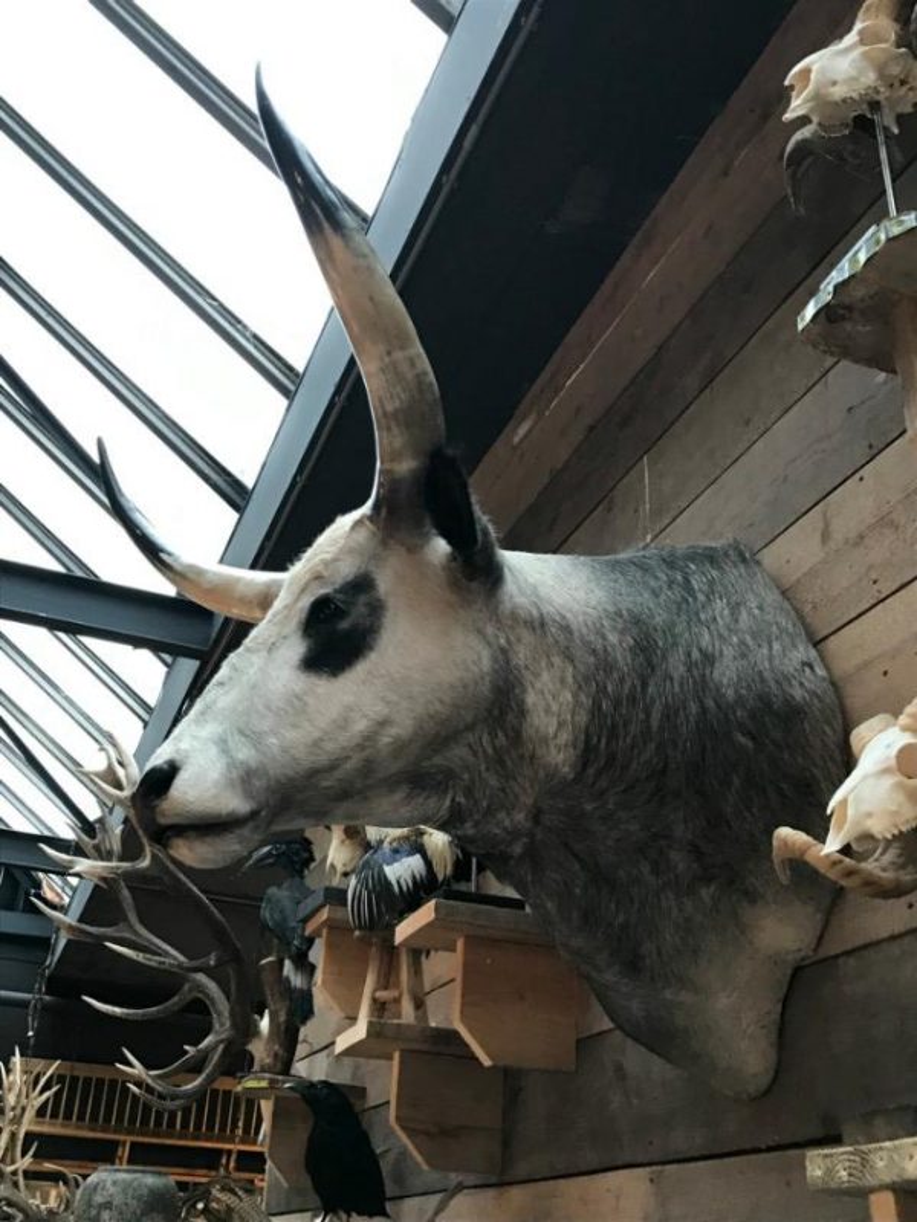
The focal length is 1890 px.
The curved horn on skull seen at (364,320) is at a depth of 2.3 m.
